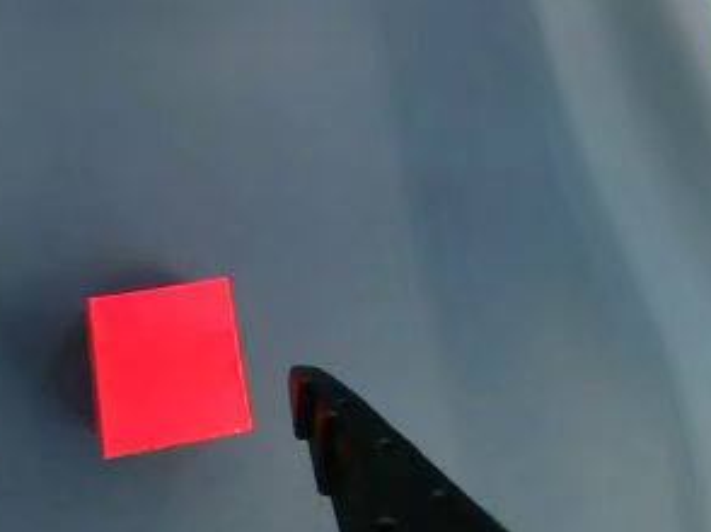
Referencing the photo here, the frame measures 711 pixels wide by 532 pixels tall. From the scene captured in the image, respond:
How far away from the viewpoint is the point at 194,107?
263mm

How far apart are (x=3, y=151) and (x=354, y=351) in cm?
9.4

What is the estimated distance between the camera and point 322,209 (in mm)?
269

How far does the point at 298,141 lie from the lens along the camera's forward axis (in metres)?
0.273

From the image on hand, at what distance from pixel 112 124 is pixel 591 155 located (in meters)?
0.137

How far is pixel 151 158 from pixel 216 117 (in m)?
0.021

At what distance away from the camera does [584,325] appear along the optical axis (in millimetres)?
289

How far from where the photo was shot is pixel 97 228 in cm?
24.4

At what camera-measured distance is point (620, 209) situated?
30.5 cm

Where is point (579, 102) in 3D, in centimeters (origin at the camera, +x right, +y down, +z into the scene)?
(6.6, -4.6, 31.3)

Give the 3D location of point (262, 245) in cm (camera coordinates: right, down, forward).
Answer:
(-2.2, -0.5, 25.9)

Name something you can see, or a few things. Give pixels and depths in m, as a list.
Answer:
- tabletop [148,3]: 0.266 m

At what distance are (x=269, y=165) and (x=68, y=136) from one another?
0.162 feet

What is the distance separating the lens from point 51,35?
0.253m

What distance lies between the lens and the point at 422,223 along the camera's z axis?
0.918ft
